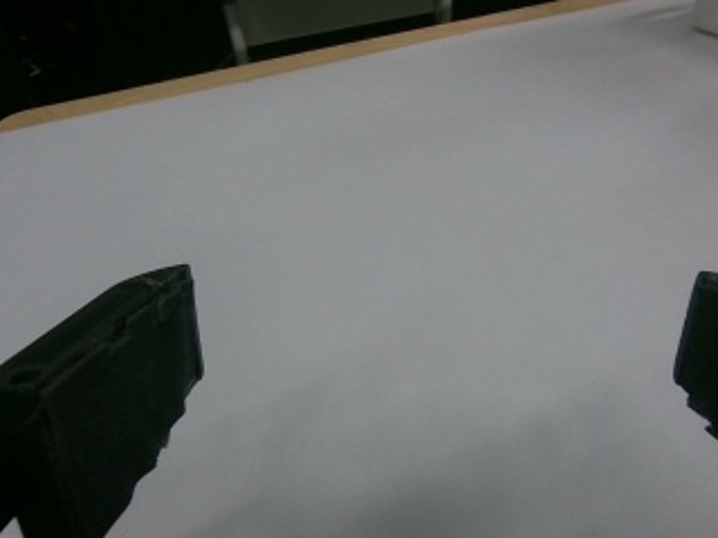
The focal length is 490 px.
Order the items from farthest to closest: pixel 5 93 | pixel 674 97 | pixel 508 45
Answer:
1. pixel 5 93
2. pixel 508 45
3. pixel 674 97

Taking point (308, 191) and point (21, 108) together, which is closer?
point (308, 191)

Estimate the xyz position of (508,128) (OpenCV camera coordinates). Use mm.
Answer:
(94, -89, 302)

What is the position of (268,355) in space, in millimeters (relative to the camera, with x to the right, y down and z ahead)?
(-34, 33, 187)

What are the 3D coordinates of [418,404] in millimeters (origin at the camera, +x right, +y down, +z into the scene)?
(21, 46, 166)

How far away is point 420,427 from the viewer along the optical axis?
15.9 centimetres

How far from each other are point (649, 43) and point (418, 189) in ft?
0.948

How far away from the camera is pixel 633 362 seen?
168 millimetres

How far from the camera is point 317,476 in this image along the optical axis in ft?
0.494

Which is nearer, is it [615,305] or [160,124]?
[615,305]

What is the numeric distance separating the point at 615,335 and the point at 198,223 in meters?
0.201

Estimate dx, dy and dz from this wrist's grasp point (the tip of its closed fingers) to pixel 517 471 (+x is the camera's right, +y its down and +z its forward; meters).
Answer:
(0.031, 0.054, 0.032)

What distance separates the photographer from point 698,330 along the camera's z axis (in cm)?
7.9

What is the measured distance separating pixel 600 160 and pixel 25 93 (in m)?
1.424

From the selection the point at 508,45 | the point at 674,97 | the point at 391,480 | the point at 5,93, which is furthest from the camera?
the point at 5,93

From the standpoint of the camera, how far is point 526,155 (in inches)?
10.87

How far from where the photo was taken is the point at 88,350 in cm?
6.4

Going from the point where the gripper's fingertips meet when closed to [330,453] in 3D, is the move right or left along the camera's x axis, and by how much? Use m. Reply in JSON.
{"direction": "left", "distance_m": 0.026}

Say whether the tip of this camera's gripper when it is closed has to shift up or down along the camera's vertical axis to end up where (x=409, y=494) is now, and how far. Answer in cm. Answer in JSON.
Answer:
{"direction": "down", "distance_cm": 5.9}

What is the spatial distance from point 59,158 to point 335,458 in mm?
282

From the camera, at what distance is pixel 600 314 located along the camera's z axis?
186 millimetres

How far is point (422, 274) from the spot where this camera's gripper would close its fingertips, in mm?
100

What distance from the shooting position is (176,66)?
5.403ft

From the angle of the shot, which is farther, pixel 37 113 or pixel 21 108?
pixel 21 108

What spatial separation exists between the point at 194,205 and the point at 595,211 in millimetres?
209

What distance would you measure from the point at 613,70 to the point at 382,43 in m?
0.234

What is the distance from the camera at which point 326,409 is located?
168mm
